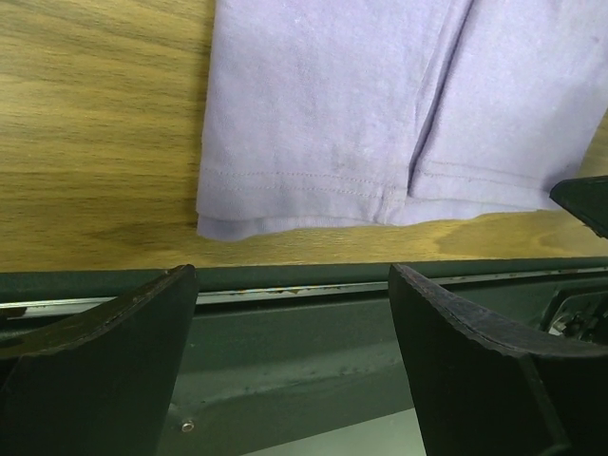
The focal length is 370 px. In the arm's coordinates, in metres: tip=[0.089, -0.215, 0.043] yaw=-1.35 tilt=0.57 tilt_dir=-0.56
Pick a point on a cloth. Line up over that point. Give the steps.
Cloth: pixel (355, 111)
Where the gripper would land: (263, 235)
Error right in the picture ~ 0.045 m
Error up in the picture ~ 0.054 m
Picture right, in the arm's axes = (cos(yaw), sin(yaw)) = (cos(-1.35), sin(-1.35)) = (0.219, -0.976)
Picture up, in the arm's axes = (-sin(yaw), cos(yaw)) = (0.976, 0.219)
Move = error right * picture right + error up * picture up = 0.045 * (0.219, -0.976) + 0.054 * (0.976, 0.219) = (0.063, -0.032) m
Target = tip + move = (0.089, -0.215) + (0.063, -0.032) = (0.152, -0.247) m
Length of the move = sqrt(0.063**2 + (-0.032)**2) = 0.071 m
Lined up before the move (within 0.02 m)? 0.071 >= 0.02, so no
